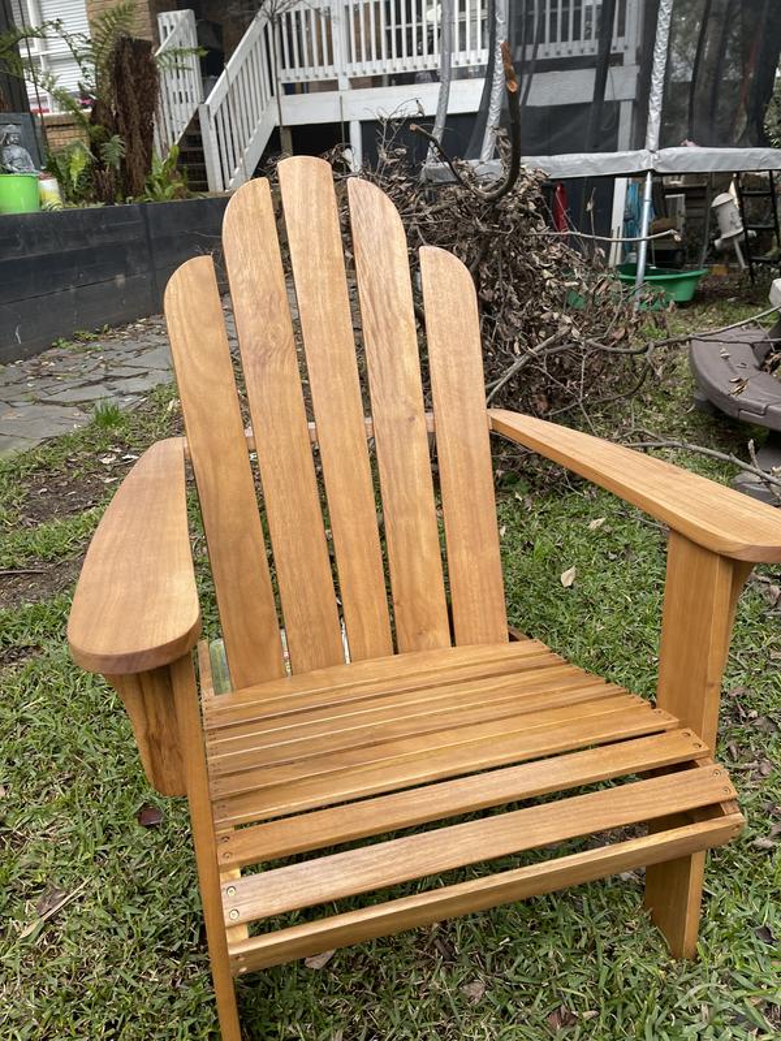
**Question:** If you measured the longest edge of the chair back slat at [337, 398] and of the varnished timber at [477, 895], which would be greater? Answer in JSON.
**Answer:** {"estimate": "chair back slat"}

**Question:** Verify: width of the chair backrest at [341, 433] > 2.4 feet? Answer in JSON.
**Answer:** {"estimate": false}

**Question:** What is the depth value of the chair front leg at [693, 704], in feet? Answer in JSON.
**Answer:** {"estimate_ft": 4}

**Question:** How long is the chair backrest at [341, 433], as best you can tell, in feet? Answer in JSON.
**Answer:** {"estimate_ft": 2}

